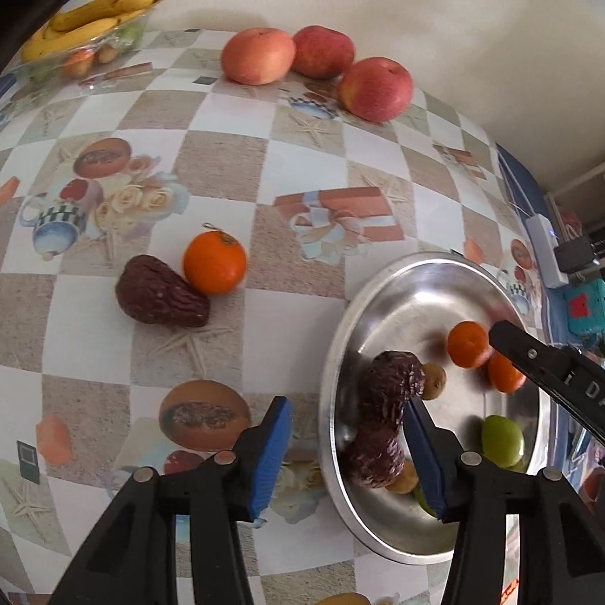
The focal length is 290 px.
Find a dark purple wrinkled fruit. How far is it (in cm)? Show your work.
Pixel: (392, 379)
Opposite edges: (382, 423), (400, 351)
Size in pixels = sqrt((400 - 382)^2 + (423 - 351)^2) = 74 px
Physical size: about 4.2 cm
Depth = focal length * physical size / size in pixels = 290 * 4.2 / 74 = 16.5 cm
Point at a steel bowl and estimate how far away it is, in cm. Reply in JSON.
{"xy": [408, 307], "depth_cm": 20.1}
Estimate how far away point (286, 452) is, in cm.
14.6
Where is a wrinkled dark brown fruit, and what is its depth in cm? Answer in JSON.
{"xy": [149, 291], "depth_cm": 10.8}
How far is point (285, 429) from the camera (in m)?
0.103
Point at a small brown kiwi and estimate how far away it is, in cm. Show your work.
Pixel: (433, 373)
Opposite edges: (434, 363), (434, 399)
Size in pixels = 399 - 363 = 36 px
Physical size: about 2.3 cm
Depth = focal length * physical size / size in pixels = 290 * 2.3 / 36 = 18.5 cm
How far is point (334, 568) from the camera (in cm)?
13.8
